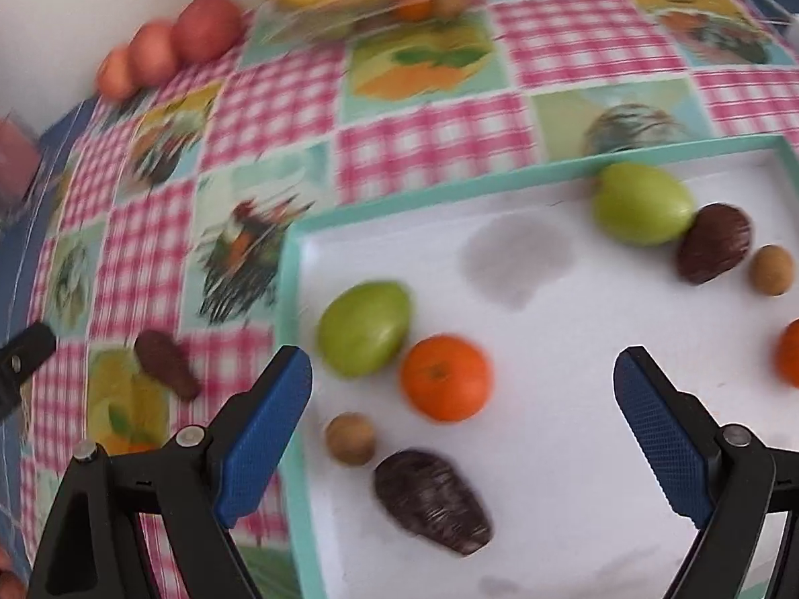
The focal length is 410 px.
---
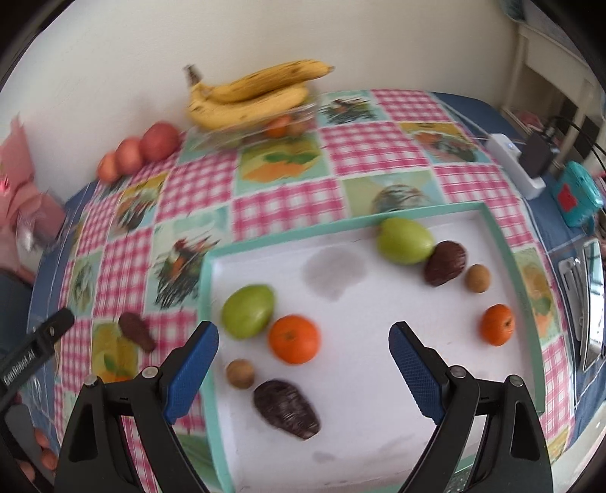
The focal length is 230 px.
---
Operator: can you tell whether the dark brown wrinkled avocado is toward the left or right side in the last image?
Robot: right
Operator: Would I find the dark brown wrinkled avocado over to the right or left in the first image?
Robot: right
